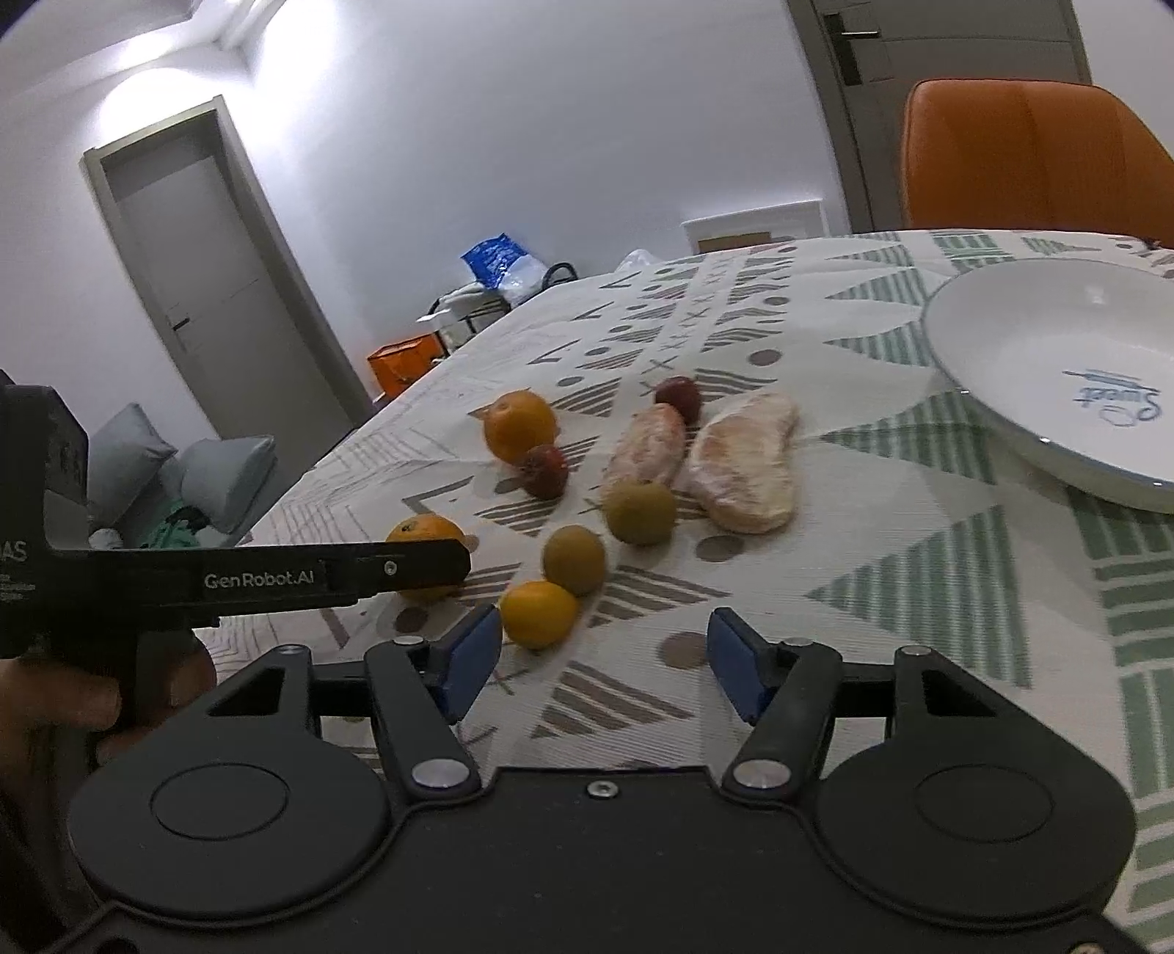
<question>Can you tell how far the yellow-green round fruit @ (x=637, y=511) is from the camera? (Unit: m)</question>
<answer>0.206</answer>
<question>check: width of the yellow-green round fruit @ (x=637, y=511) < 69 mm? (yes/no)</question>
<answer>yes</answer>
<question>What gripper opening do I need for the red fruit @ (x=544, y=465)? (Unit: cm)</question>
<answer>2.3</answer>
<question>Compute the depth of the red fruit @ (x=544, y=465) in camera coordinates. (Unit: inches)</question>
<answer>10.1</answer>
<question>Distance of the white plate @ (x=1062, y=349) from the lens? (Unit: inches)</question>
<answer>7.8</answer>
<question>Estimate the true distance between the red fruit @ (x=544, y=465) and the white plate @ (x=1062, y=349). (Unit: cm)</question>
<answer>27.4</answer>
